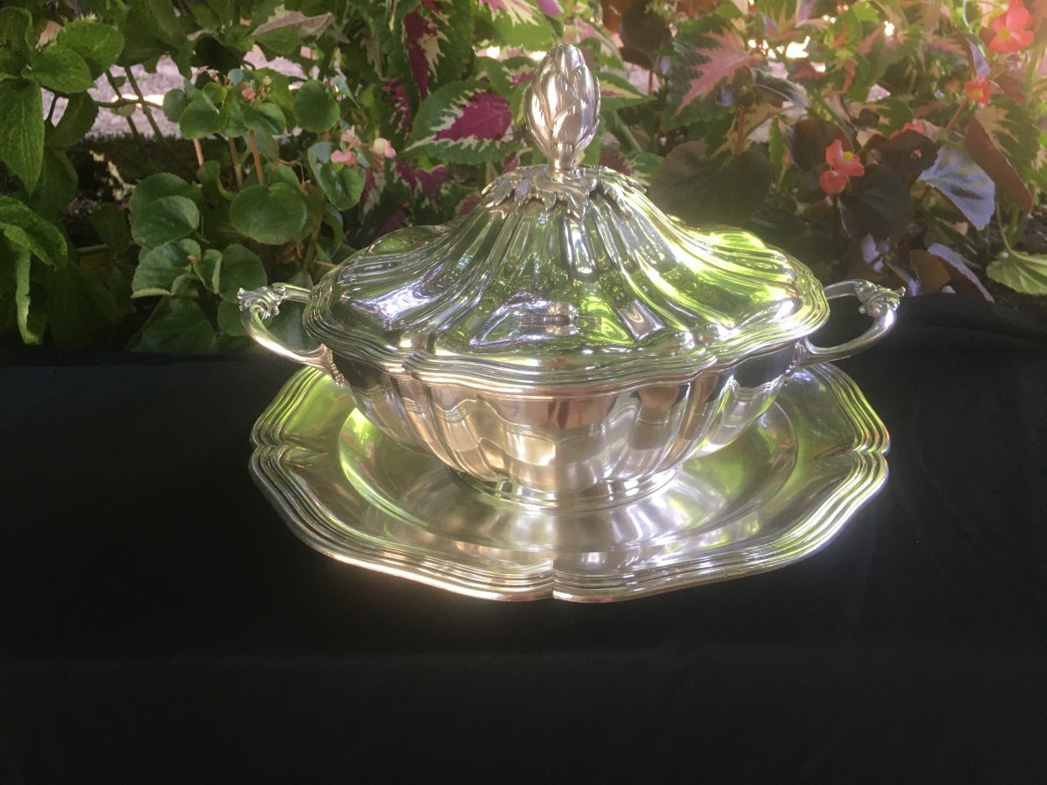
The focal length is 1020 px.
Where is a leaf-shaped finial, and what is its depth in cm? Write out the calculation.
Location: (562, 105)
Edges: (557, 174), (564, 44)
Size in the image = sqrt((564 - 557)^2 + (174 - 44)^2) = 130 px
Real size ≈ 6.5 cm
Depth = focal length * real size / size in the image = 1020 * 6.5 / 130 = 51.0 cm
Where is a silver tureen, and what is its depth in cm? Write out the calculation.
Location: (565, 323)
Edges: (246, 328), (890, 323)
Size in the image = sqrt((890 - 246)^2 + (328 - 323)^2) = 644 px
Real size ≈ 31.2 cm
Depth = focal length * real size / size in the image = 1020 * 31.2 / 644 = 49.4 cm
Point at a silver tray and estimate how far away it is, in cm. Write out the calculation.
Location: (576, 542)
Edges: (272, 501), (885, 480)
Size in the image = sqrt((885 - 272)^2 + (501 - 480)^2) = 613 px
Real size ≈ 31.5 cm
Depth = focal length * real size / size in the image = 1020 * 31.5 / 613 = 52.4 cm
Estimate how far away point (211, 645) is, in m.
0.450
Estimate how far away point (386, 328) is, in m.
0.488
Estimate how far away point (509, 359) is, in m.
0.450
